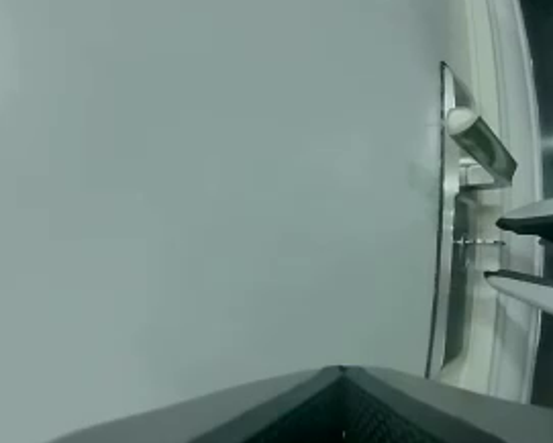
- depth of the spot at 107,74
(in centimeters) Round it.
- Approx. 12 centimeters.
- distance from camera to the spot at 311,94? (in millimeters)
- Approx. 184 millimeters.
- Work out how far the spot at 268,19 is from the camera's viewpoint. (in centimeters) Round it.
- Approx. 17 centimeters.
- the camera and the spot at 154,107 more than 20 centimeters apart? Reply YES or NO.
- NO.
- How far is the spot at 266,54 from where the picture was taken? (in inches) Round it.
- Approx. 7 inches.
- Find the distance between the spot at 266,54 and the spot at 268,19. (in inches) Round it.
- Approx. 1 inch.
